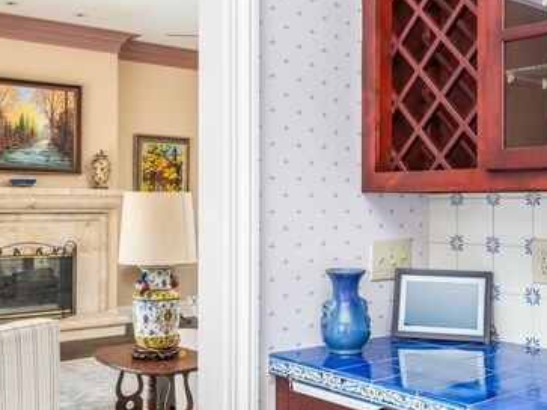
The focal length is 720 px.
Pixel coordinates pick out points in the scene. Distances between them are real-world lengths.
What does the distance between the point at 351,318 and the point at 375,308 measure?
26 cm

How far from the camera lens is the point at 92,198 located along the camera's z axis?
23.4ft

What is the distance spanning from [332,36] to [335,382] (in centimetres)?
93

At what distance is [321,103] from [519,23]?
1.96 feet

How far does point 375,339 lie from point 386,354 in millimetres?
203

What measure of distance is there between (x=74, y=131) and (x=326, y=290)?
220 inches

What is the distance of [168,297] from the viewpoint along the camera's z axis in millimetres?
3259

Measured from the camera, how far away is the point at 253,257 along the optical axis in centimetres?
180

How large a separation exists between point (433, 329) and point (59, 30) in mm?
5867

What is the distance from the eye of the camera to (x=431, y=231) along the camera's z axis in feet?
7.19

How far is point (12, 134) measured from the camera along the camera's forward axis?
6.81m

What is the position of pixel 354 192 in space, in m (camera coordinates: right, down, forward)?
(0.23, -0.04, 2.03)

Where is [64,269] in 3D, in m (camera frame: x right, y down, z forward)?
(-1.98, 0.61, 7.13)

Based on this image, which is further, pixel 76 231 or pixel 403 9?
pixel 76 231

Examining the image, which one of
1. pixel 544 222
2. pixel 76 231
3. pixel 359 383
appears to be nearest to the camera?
pixel 359 383

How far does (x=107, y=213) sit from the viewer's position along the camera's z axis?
7312mm

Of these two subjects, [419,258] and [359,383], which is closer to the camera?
[359,383]

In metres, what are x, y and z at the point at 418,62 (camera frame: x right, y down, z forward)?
(0.38, -0.38, 1.90)

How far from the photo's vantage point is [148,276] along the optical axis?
3.29 metres

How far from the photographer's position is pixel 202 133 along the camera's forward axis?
1.88 metres

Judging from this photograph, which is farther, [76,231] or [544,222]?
[76,231]

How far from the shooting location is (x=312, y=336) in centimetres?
194

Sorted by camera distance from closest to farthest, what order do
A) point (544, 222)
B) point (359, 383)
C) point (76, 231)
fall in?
1. point (359, 383)
2. point (544, 222)
3. point (76, 231)
